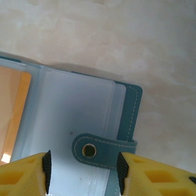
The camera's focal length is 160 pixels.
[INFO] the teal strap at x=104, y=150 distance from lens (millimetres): 116
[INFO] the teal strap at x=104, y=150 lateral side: right
